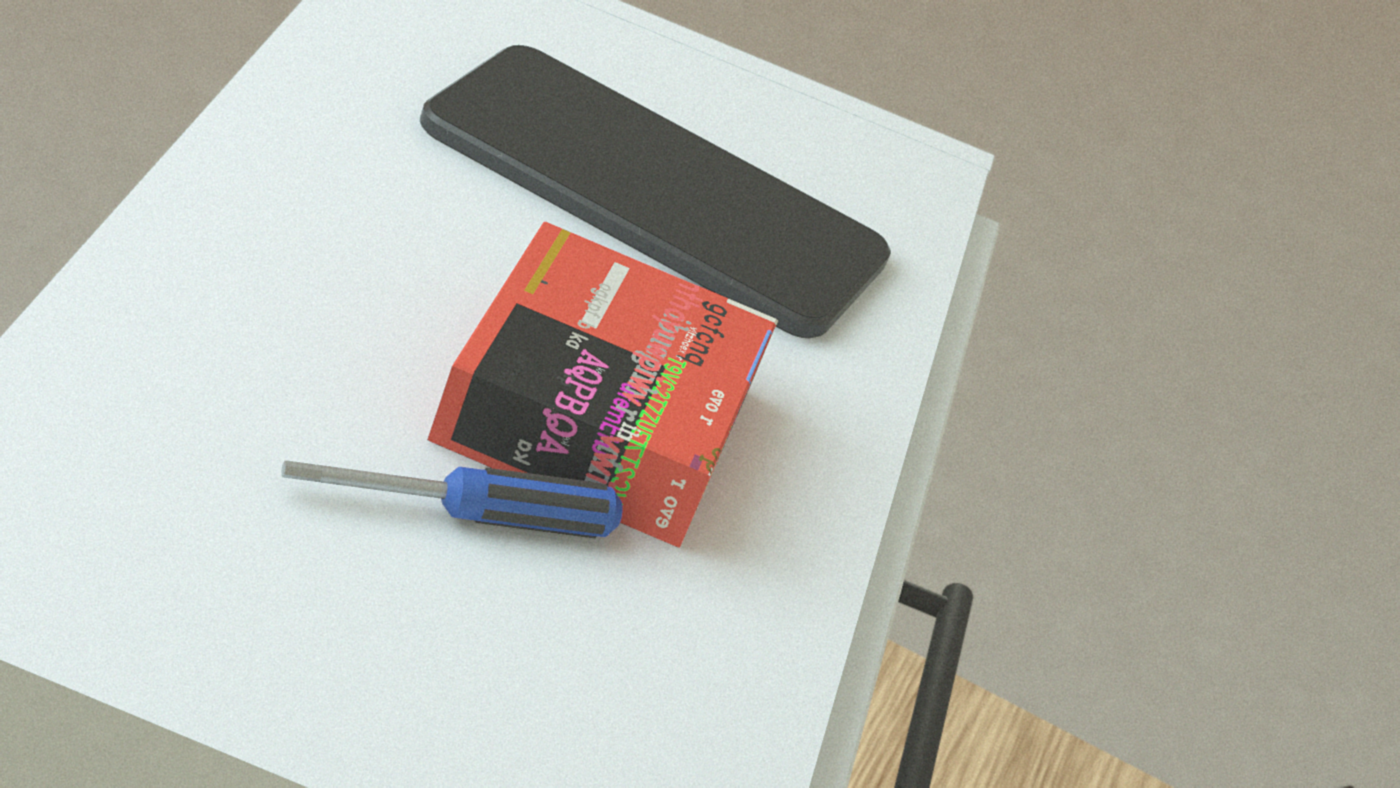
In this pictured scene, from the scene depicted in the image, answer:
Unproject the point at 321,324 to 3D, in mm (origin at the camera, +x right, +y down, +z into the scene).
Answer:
(-110, -20, 758)

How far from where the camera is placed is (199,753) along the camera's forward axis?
24.17 inches

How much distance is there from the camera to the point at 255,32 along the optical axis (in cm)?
341.2

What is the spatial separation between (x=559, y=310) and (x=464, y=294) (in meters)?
0.053

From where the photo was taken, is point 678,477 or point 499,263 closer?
point 678,477

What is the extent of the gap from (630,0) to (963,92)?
52.6 cm

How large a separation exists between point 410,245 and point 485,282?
26mm

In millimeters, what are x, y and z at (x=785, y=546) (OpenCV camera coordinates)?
(24, 43, 745)

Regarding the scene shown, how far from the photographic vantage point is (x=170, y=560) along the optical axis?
2.161 ft

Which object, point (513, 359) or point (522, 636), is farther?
point (513, 359)

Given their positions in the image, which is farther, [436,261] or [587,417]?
[436,261]

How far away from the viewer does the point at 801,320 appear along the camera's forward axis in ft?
2.721

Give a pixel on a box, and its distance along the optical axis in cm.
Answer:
(604,378), 73.2 cm

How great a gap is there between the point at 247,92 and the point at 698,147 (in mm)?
154

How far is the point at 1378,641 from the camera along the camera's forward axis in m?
3.134

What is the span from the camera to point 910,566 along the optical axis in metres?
2.951

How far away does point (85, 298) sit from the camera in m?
0.732

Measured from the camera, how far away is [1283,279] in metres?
3.793
